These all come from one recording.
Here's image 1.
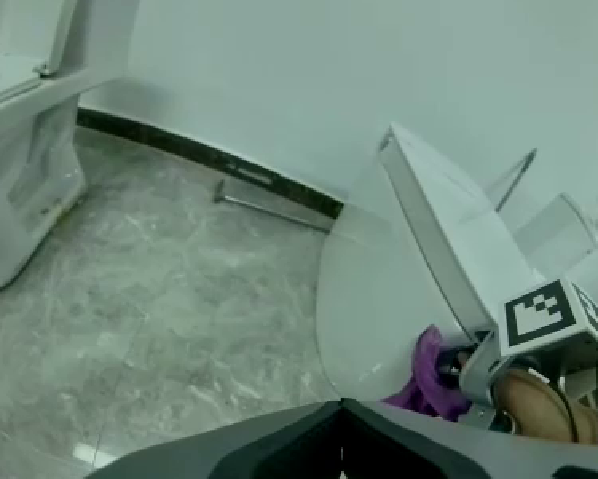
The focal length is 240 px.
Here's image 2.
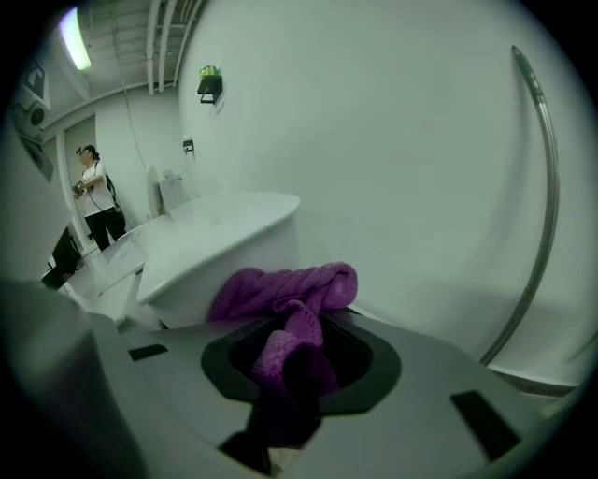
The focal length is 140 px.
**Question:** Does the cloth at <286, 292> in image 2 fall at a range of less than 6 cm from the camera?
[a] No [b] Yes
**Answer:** a

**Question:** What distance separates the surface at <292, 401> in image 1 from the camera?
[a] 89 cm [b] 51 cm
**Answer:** b

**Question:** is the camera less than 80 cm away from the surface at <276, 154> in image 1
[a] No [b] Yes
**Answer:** a

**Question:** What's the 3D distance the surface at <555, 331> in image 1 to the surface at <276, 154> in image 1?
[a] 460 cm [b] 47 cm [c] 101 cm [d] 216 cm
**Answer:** c

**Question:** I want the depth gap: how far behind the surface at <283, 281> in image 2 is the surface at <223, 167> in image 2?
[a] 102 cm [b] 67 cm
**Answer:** b

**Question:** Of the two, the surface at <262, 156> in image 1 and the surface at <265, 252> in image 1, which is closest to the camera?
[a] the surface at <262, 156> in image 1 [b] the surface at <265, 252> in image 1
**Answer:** b

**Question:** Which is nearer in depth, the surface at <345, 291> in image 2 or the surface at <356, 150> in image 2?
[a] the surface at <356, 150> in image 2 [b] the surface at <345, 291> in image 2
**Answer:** b

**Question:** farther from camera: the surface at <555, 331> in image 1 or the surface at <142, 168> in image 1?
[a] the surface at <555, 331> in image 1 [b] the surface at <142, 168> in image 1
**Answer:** b

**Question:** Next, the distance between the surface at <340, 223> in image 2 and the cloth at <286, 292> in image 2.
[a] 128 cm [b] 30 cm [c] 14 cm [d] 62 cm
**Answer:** b

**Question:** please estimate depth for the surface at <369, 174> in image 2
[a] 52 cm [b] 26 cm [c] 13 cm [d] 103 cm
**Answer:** b

